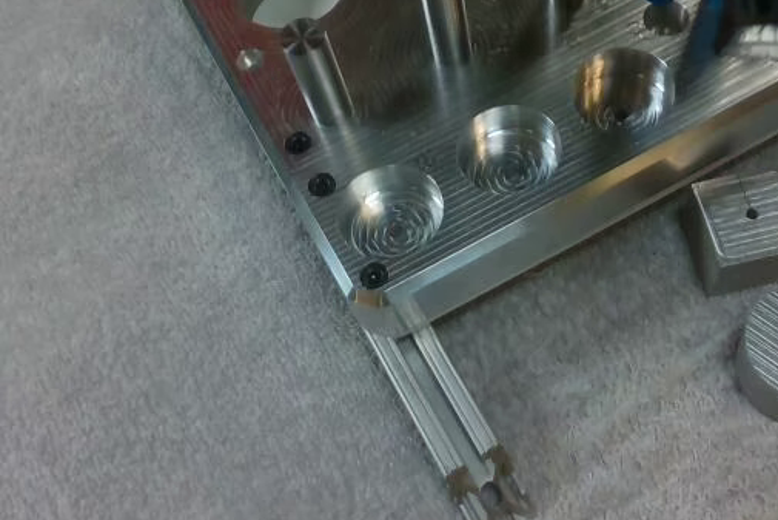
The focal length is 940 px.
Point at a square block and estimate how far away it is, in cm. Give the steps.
Pixel: (747, 230)
Endpoints: (736, 176), (759, 285)
Span in pixels = √((759 - 736)² + (285 - 176)²) = 111 px
Actual span ≈ 4.3 cm
Depth = focal length × actual span / span in pixels = 940 × 4.3 / 111 = 36.4 cm
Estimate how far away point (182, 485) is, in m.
0.357
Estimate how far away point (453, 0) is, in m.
0.335
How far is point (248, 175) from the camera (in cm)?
41.4
